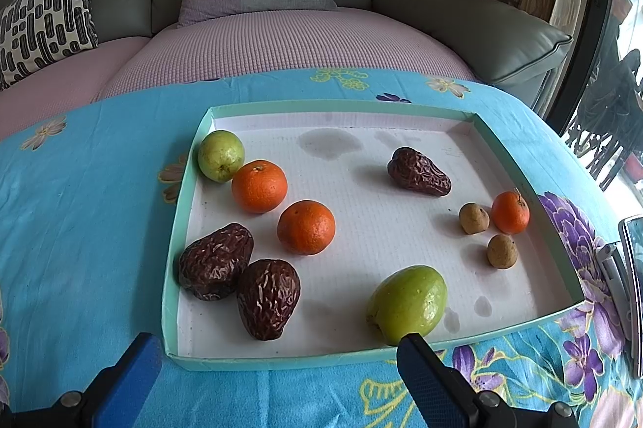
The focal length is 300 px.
Determine which object is narrower in real life: the green fruit at (x=408, y=304) or the small tan fruit at (x=501, y=250). -> the small tan fruit
Along the camera's axes, how far is it from the small tan fruit at (x=501, y=250) to the tray at (x=332, y=148) in each of left/right, up/down and forward/back? A rough figure will do. -> left: 11 centimeters, up: 9 centimeters, forward: 9 centimeters
If the gripper picked up the orange at (x=307, y=226), would it bring it closer to the camera or farther from the camera to place it at the tray at (x=332, y=148)? -> farther
Is the orange at (x=307, y=226) sitting left or right of the green fruit at (x=408, y=304) in the photo? -> left
